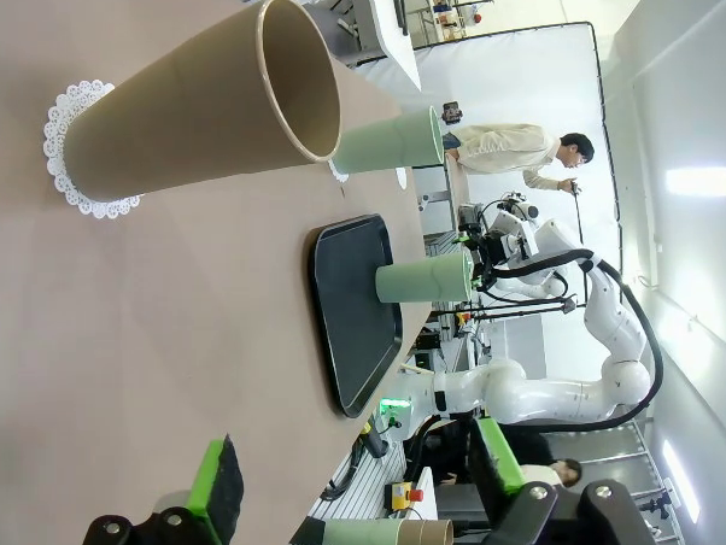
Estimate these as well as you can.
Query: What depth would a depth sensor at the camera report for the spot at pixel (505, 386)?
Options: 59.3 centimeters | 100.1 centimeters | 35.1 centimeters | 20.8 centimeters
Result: 100.1 centimeters
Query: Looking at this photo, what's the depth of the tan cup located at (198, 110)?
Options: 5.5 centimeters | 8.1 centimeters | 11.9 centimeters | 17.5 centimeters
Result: 17.5 centimeters
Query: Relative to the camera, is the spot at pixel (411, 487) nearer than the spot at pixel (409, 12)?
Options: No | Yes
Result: Yes
